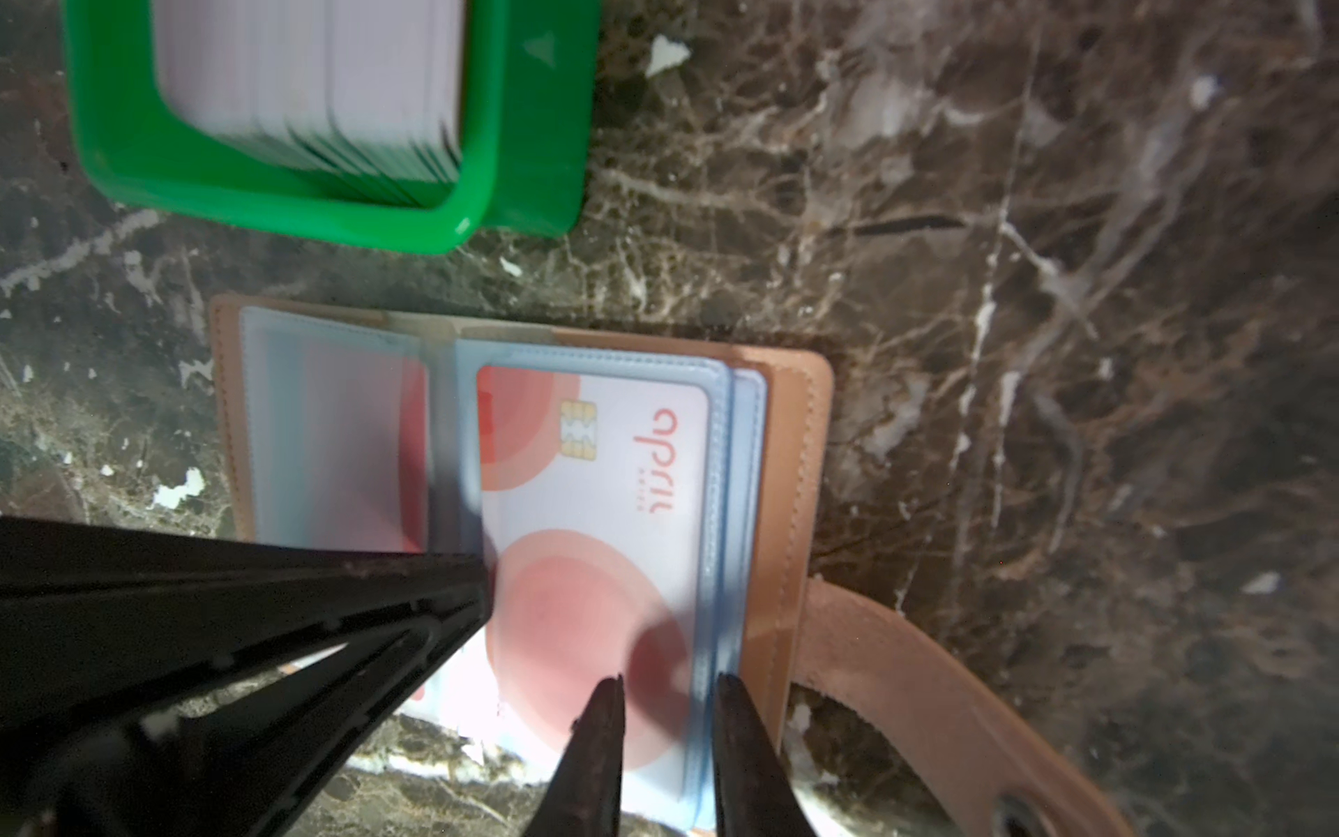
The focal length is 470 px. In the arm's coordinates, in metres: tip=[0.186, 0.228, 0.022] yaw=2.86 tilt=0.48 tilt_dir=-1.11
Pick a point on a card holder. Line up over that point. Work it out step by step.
Card holder: pixel (798, 471)
Where the gripper would land: (668, 694)
Error right in the image: about 0.024 m
Error up in the image: about 0.044 m
Image right, in the arm's axes = (cos(yaw), sin(yaw)) = (cos(2.86), sin(2.86)) = (-0.961, 0.278)
Image up, in the arm's axes = (-sin(yaw), cos(yaw)) = (-0.278, -0.961)
Move = error right * image right + error up * image up = 0.024 * (-0.961, 0.278) + 0.044 * (-0.278, -0.961) = (-0.035, -0.036) m
Target = tip + move = (0.186, 0.228) + (-0.035, -0.036) = (0.151, 0.192) m
Distance to move = sqrt((-0.035)^2 + (-0.036)^2) = 0.050 m
Already lined up (within 0.02 m)? 0.050 >= 0.02, so no
